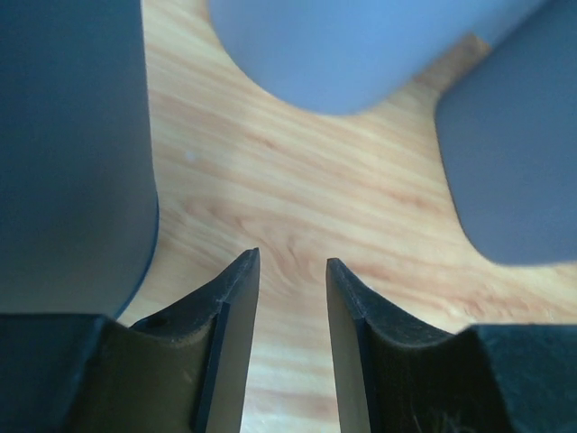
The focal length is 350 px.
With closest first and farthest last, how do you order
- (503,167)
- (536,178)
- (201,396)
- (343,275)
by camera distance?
(201,396) → (343,275) → (536,178) → (503,167)

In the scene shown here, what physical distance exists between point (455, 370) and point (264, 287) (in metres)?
0.209

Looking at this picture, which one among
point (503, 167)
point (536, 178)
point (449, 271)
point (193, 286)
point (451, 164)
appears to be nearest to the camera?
point (193, 286)

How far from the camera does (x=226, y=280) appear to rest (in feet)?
0.361

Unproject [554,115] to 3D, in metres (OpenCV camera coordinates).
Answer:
(0.182, -0.073, 0.243)

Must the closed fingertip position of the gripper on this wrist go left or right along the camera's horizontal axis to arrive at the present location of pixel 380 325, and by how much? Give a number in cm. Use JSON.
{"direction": "right", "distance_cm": 2.0}

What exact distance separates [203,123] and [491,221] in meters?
0.251

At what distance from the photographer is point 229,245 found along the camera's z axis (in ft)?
0.782

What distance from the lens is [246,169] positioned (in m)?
0.260

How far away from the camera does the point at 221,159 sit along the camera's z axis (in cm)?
25.4

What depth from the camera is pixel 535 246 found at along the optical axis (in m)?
0.286

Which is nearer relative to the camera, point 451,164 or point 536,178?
point 536,178

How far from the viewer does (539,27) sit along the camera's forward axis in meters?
0.256

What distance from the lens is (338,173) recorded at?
0.292 metres

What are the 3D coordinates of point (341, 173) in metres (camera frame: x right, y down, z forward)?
(0.039, -0.038, 0.293)

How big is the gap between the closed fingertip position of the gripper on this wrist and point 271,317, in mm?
99

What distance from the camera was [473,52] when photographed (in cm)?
42.4

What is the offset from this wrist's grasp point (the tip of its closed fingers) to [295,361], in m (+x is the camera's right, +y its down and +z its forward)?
(0.002, 0.075, 0.084)

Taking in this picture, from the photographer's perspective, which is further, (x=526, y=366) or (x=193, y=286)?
(x=193, y=286)

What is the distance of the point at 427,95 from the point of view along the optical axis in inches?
14.40

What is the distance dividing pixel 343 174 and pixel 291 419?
7.26 inches

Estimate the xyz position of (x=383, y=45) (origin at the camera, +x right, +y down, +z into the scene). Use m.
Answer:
(0.057, -0.111, 0.223)

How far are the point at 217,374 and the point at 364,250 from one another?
0.221 metres

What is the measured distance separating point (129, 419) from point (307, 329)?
210mm

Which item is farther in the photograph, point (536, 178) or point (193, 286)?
point (536, 178)

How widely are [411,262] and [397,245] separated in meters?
0.019

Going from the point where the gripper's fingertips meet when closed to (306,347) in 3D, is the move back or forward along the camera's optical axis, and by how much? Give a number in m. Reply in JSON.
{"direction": "forward", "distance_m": 0.089}
